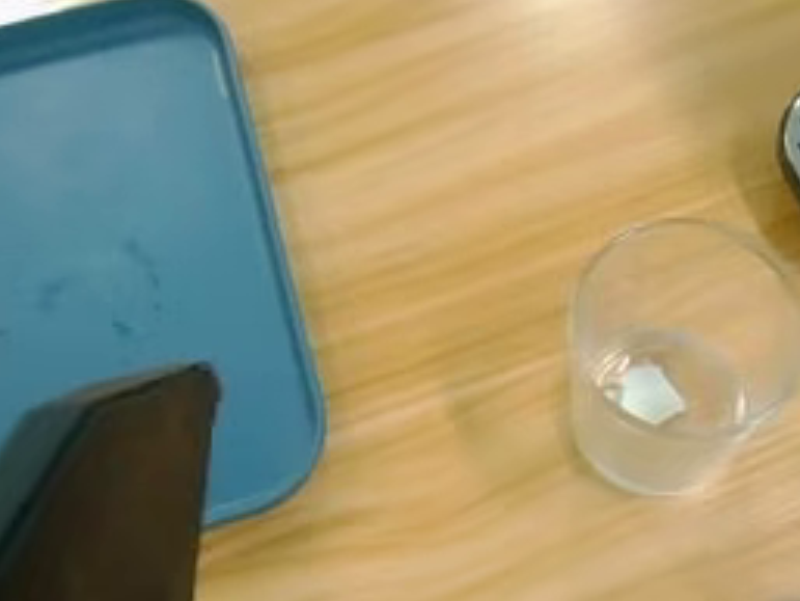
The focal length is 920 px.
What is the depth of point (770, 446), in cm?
34.4
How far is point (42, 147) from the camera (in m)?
0.385
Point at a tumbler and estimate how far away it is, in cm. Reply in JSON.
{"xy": [680, 359], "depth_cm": 35.3}
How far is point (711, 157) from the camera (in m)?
0.381
